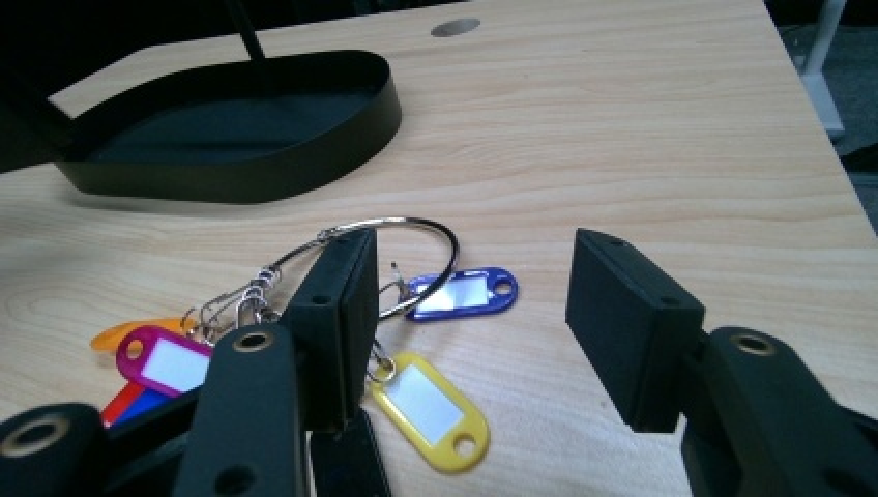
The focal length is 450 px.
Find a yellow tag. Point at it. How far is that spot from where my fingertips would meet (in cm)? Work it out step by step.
Where the fingertips would meet: pixel (473, 282), depth: about 11.2 cm
Yellow tag: pixel (440, 421), depth: about 14.1 cm
Ahead = object depth - fingertip depth = 14.1 - 11.2 = 2.9 cm
Right of the fingertips: about -0.8 cm
Down from the fingertips: about 4.6 cm
Total distance = sqrt(ahead^2 + right^2 + down^2) = sqrt(2.9^2 + (-0.8)^2 + 4.6^2) = 5.5 cm
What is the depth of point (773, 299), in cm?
15.1
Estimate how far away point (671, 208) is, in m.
0.192
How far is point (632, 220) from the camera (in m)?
0.192
